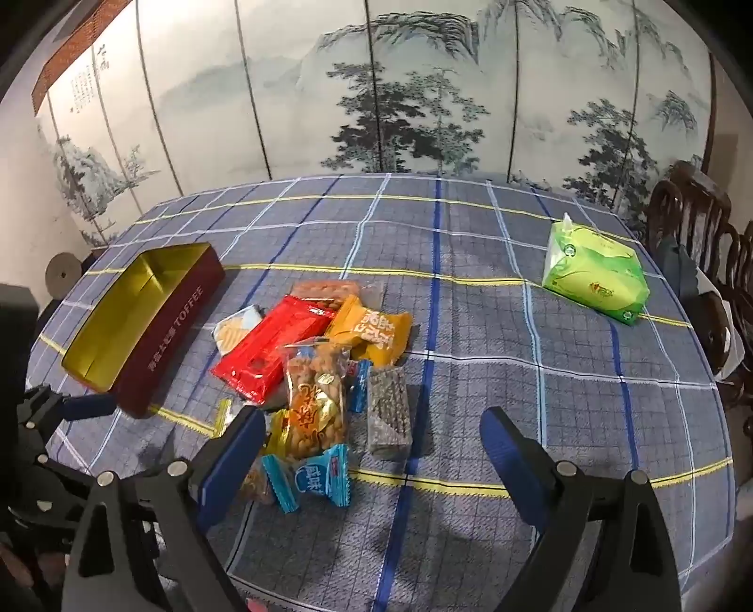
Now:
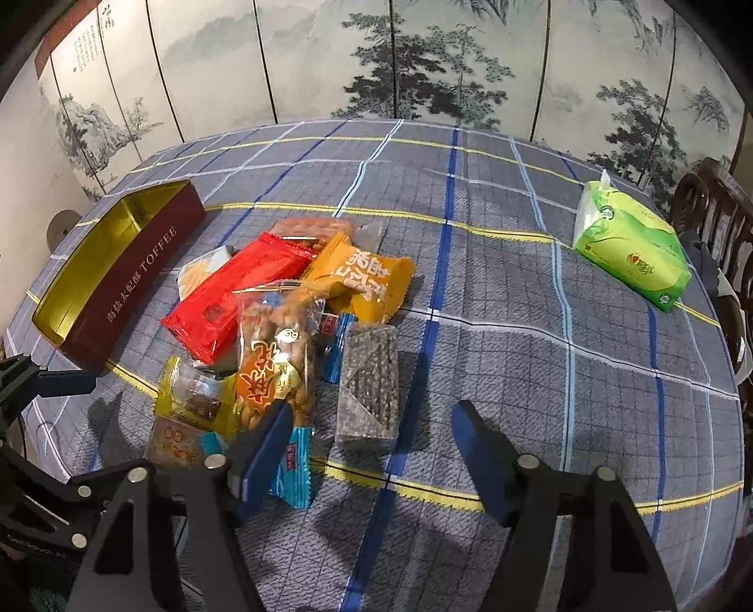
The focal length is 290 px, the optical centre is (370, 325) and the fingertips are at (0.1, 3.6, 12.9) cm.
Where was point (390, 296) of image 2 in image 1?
[396, 344]
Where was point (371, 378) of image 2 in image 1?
[389, 404]
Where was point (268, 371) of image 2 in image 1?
[313, 405]
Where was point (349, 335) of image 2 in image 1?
[370, 376]
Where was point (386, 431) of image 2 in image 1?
[403, 439]
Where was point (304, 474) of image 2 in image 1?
[344, 479]
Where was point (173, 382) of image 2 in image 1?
[227, 420]
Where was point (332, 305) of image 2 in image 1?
[353, 354]
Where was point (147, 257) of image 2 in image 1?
[180, 313]
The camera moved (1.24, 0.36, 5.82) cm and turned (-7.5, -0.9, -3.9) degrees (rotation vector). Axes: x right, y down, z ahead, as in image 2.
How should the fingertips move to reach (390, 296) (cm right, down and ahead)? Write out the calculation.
Same point in image 1: (396, 344)
Lens distortion: small
Corrected for the turn = (396, 344) rotated by (7.5, 0.9, 3.9) degrees = (401, 308)
Disparity in y = 308 - 296 = 12 px
Pixels from centre = 308 - 325 = -17 px
Depth = (focal length × move down - pixels from centre × move ahead) / disparity = (290 × 0.36 - (-17) × 5.82) / 12 = (104.4 - (-98.94)) / 12 = 203.34 / 12 = 16.9 cm
Right of the camera = (x - centre x) × depth / focal length = (390 - 370) × 16.9 / 290 = 1.2 cm
Down from the camera = (y - centre y) × depth / focal length = (296 - 325) × 16.9 / 290 = -1.7 cm
Offset = (right, down, depth) - fingertips = (1.2, -1.7, 16.9) - (0.1, 3.6, 12.9) = (1.1, -5.3, 4.0) cm
Between the fingers? no
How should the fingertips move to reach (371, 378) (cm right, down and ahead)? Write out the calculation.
Same point in image 1: (389, 404)
Lens distortion: small
Corrected for the turn = (389, 404) rotated by (7.5, 0.9, 3.9) degrees = (389, 366)
Disparity in x = 389 - 371 = 18 px
Pixels from centre = 389 - 370 = 19 px
Depth = (focal length × move right - pixels from centre × move ahead) / disparity = (290 × 1.24 - 19 × 5.82) / 18 = (359.6 - 110.58) / 18 = 249.02 / 18 = 13.8 cm
Right of the camera = (x - centre x) × depth / focal length = (371 - 370) × 13.8 / 290 = 0.0 cm
Down from the camera = (y - centre y) × depth / focal length = (378 - 325) × 13.8 / 290 = 2.5 cm
Offset = (right, down, depth) - fingertips = (0.0, 2.5, 13.8) - (0.1, 3.6, 12.9) = (-0.1, -1.1, 0.9) cm
Between the fingers? maybe
